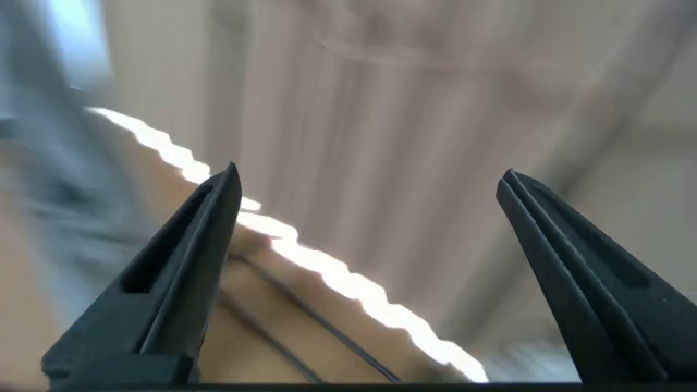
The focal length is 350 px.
depth of the spot at pixel <345, 356> (cm)	100.6
viewer distance to the spot at pixel <257, 341> (cm)	98.4
sensor-to-spot at pixel <314, 322> distance (cm)	105.5
real distance the spot at pixel <242, 277> to the spot at pixel <323, 356> (cm)	36.0
line length the spot at pixel <345, 356> to the spot at pixel <257, 341> (cm)	25.3
nearer the camera, the spot at pixel <242, 277> or the spot at pixel <218, 338>	spot at pixel <218, 338>
depth at the spot at pixel <227, 317> (cm)	101.9
camera-to-spot at pixel <323, 356> distance (cm)	98.5
